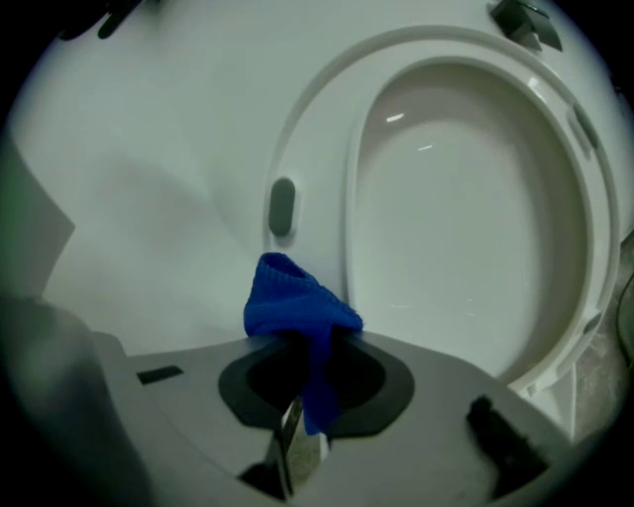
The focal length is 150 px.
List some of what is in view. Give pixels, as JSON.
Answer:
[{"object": "grey bumper", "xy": [282, 206]}, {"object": "cloth", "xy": [294, 302]}]

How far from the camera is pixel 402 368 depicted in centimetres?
4.7

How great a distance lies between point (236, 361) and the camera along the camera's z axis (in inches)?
1.98

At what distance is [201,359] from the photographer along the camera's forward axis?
0.04 meters
